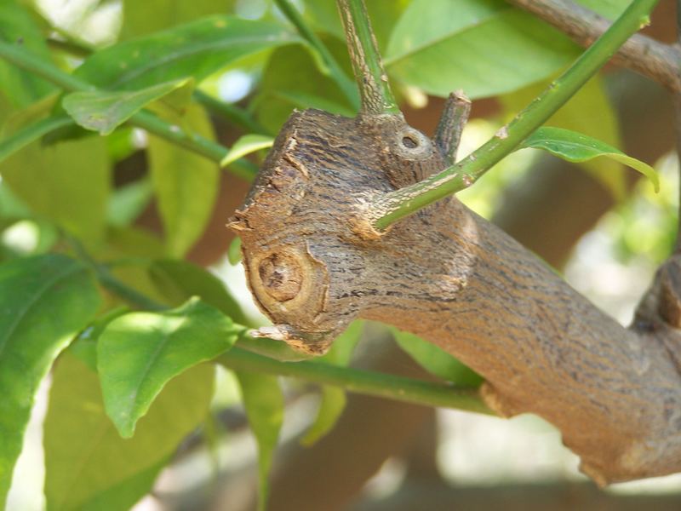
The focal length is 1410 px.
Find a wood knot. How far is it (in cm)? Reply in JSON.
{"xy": [281, 276], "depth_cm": 37.4}
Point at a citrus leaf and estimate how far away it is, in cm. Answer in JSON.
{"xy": [181, 53], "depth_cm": 48.6}
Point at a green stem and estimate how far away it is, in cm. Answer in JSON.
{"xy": [361, 381], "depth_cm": 45.7}
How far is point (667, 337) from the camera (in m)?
0.474
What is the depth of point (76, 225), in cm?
62.1
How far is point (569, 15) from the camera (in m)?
0.453
